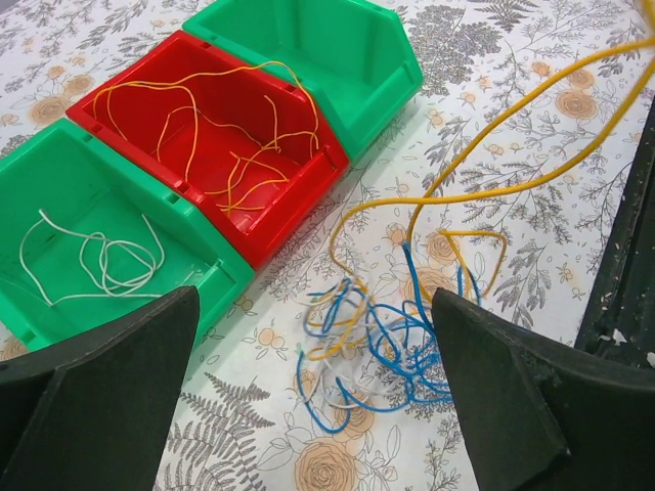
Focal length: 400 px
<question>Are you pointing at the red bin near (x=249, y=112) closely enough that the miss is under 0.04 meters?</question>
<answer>no</answer>
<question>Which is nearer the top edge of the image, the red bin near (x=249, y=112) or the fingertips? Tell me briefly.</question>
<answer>The red bin near (x=249, y=112) is nearer the top of the image than the fingertips.</answer>
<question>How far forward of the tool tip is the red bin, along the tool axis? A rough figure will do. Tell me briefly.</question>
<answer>Still 0.23 meters.</answer>
